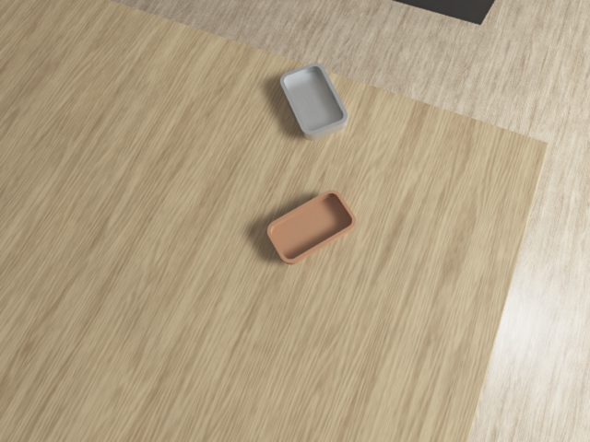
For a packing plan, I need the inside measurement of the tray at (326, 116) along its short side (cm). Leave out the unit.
4.2
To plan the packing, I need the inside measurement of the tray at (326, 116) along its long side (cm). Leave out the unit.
7.2
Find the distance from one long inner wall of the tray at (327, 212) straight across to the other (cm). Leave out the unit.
3.7
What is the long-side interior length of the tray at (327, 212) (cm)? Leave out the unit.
7.2
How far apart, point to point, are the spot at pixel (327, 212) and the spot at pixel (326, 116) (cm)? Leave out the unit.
10.5
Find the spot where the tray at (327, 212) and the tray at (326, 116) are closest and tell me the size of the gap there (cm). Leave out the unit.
6.2
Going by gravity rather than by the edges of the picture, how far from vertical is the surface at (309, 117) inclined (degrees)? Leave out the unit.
90
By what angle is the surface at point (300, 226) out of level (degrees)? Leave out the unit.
0
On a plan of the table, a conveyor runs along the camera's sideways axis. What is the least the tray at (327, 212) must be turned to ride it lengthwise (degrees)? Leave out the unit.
30
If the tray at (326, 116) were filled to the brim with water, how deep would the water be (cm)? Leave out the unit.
0.8
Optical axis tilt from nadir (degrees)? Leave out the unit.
16
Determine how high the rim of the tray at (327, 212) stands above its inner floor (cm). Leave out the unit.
0.9
